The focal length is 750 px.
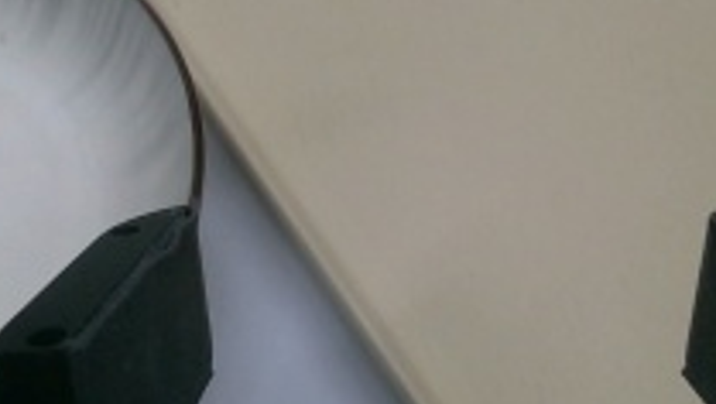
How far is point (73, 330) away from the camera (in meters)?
0.075

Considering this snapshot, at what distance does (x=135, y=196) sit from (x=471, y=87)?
102mm

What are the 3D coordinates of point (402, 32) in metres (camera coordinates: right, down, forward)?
(0.014, -0.051, 0.234)

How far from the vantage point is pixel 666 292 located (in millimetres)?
190

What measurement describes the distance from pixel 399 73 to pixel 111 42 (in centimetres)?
7.9

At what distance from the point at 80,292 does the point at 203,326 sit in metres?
0.025

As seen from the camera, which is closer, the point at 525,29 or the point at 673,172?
the point at 673,172

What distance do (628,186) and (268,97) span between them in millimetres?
104

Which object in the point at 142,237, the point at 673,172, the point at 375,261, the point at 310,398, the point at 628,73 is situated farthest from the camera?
the point at 628,73

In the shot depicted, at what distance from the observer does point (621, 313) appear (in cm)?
18.5

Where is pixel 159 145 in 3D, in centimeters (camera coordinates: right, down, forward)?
(-4.7, -1.3, 18.1)

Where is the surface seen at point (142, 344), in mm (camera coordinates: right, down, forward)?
(-25, 16, 86)

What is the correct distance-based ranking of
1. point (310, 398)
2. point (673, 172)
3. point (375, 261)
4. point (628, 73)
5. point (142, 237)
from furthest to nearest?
point (628, 73), point (673, 172), point (375, 261), point (310, 398), point (142, 237)

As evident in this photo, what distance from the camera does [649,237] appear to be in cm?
19.9

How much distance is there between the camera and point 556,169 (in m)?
0.209

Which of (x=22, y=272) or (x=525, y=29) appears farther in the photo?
(x=525, y=29)

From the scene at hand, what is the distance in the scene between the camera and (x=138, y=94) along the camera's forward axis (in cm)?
18.8

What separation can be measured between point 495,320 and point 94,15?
0.127 meters

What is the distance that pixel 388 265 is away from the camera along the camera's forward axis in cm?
18.7

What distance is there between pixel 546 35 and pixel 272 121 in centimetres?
9.4

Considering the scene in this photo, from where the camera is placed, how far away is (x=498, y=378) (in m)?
0.172

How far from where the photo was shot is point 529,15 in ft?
0.801

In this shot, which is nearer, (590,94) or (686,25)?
(590,94)
